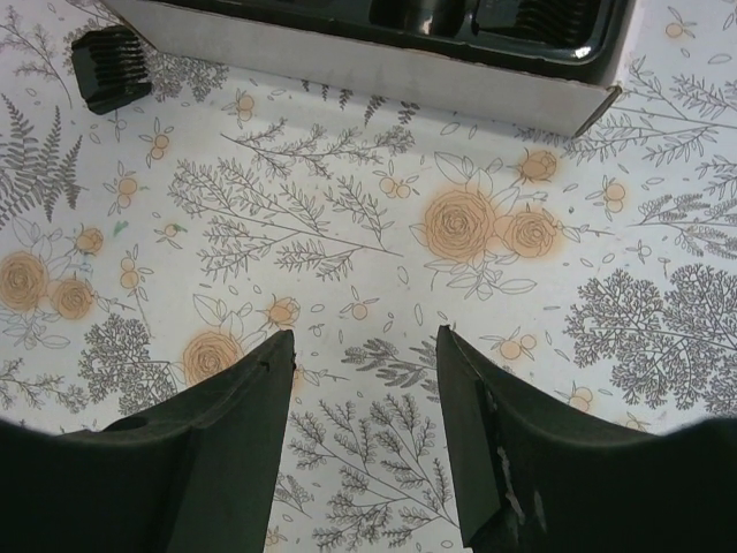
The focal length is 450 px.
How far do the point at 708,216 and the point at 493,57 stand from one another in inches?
5.91

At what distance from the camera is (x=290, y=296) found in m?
0.275

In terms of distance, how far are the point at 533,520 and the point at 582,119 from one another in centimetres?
22.3

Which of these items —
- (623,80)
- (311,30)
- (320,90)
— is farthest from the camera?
(320,90)

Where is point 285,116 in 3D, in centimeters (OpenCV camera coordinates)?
(-5.2, -10.2, 28.1)

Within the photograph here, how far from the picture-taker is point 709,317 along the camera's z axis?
244 mm

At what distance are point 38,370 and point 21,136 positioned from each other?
0.522ft

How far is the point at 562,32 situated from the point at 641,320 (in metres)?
0.157

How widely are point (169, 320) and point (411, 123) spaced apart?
19.3cm

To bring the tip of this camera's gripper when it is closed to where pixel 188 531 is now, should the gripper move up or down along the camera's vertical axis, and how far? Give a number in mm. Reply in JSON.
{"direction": "down", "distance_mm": 18}

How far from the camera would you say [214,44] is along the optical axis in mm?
262

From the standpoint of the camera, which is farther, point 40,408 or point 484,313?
point 40,408

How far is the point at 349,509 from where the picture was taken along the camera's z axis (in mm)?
266

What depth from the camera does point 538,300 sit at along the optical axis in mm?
257

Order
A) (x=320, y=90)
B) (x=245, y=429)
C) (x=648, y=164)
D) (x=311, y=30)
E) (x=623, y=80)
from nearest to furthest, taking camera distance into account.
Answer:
(x=245, y=429)
(x=623, y=80)
(x=311, y=30)
(x=648, y=164)
(x=320, y=90)

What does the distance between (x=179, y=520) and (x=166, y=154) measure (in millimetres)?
276

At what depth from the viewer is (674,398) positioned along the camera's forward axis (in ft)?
0.804

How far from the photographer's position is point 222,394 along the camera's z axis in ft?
0.294

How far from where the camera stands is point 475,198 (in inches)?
10.38

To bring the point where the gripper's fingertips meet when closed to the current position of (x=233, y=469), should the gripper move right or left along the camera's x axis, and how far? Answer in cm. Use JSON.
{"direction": "left", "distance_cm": 2.4}

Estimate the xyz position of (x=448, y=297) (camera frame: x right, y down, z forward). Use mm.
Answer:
(46, 9, 263)

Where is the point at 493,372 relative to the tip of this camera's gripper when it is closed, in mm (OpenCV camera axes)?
(30, 2, -44)

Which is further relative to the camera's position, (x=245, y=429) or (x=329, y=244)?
(x=329, y=244)

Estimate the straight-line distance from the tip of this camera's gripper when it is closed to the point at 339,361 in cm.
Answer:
12.5

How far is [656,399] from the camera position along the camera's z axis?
24.6cm

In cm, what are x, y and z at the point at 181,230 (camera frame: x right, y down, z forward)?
(-11.9, -3.2, 28.7)

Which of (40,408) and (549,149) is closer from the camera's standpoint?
(549,149)
